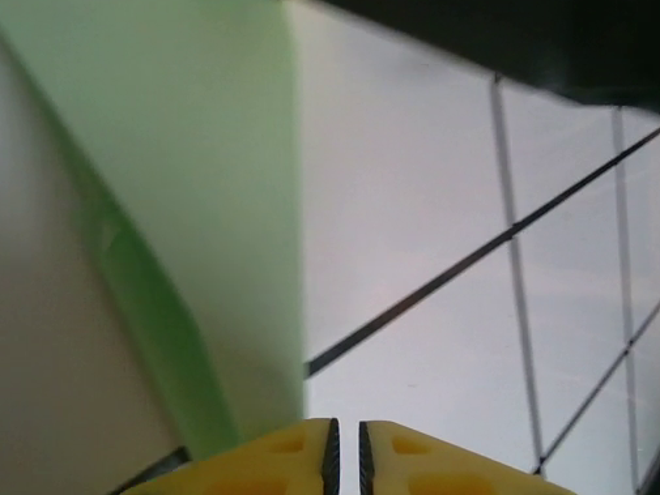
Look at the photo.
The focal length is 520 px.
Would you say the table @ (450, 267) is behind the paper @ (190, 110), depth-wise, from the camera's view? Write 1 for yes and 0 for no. 1
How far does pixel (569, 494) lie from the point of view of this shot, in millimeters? 64 millimeters
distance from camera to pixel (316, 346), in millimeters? 120 millimeters
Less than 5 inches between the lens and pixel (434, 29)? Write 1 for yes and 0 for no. 1
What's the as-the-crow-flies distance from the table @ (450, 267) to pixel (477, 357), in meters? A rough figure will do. 0.04 meters
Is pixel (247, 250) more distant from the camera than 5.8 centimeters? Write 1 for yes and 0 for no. 1
